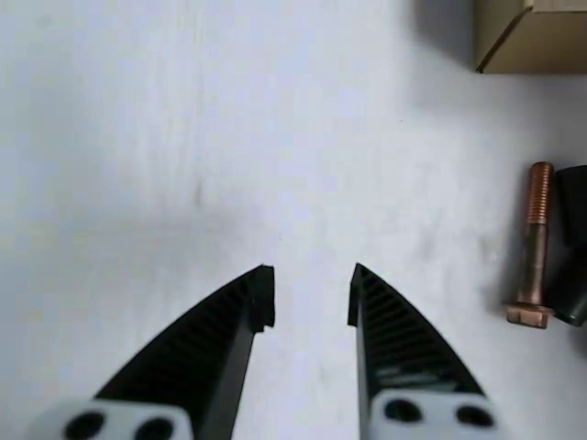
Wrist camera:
[request] Of the two, the loose sleeve at <573, 248> and the table at <166, 128>, which one is farther back?
[reply] the table
[request] Quick check: how far is the loose bolt at <534, 242> from the table at <166, 128>?
[reply] ~187 mm
[request] Judge whether the loose bolt at <534, 242> lies more than 80 mm away from the camera. Yes or no?
[reply] yes
[request] Does pixel <38, 140> lie farther from the camera than pixel <119, 412>? Yes or no?
[reply] yes
[request] Give the depth of pixel <115, 297> relative to the camera.
[reply] ~207 mm
[request] Tell me the distance between the camera and pixel <4, 346>.
[reply] ~208 mm
[request] Work out how far pixel <227, 191> is from the camera's viewpoint.
[reply] ~210 mm
